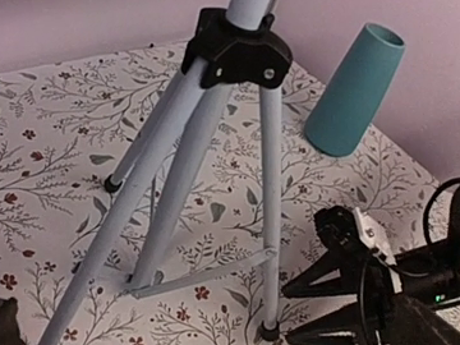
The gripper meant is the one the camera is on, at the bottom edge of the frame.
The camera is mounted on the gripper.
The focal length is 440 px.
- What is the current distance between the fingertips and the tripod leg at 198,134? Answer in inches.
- 7.3 in
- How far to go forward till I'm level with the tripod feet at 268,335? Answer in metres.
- 0.202 m
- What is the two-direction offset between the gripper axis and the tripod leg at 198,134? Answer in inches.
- left: 0.2 in, then down: 1.8 in
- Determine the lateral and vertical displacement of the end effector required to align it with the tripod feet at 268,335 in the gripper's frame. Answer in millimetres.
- right: 65 mm, then down: 294 mm
